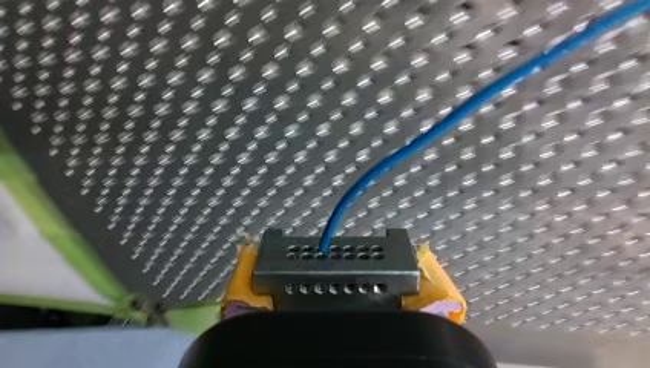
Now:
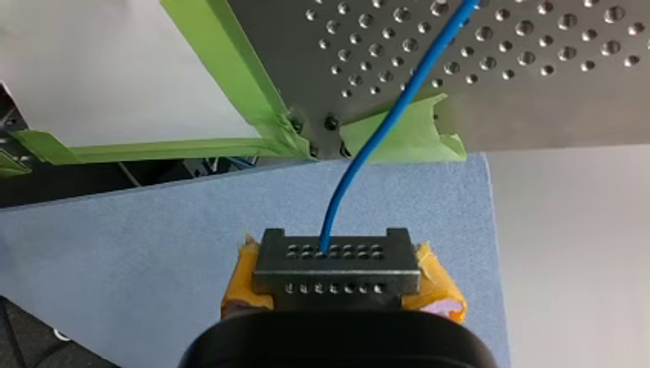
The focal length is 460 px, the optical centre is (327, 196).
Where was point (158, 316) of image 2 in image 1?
out of view
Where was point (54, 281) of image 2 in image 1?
out of view
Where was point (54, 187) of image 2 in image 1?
out of view
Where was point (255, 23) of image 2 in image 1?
[99, 253]
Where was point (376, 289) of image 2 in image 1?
moved
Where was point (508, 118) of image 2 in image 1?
hidden
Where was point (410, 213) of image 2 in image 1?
out of view
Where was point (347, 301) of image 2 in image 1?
moved
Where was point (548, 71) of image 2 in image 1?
hidden
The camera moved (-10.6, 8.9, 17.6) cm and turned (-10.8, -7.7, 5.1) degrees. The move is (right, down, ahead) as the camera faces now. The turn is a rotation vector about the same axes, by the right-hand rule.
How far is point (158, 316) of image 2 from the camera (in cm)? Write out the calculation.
Match in image 1: out of view, so can't triangulate
Depth ≈ 62.2 cm
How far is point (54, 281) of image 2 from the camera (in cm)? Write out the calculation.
Match in image 1: out of view, so can't triangulate
Depth ≈ 58.8 cm
